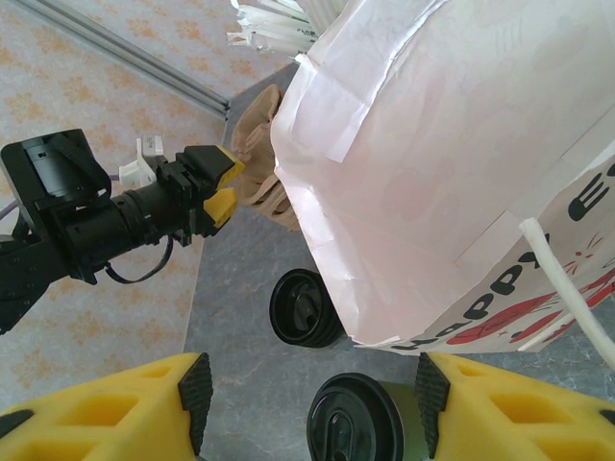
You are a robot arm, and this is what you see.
Treated as a south-up map, would the brown cup carrier lie to the north of the round black plastic lid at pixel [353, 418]? No.
If rows were numbered upward starting from the bottom edge, which of the round black plastic lid or the brown cup carrier would be in a higher-numbered row? The brown cup carrier.
In a left-right mirrored copy of this photo, which side shows the paper bag at pixel [440, 122], right or left? Left.
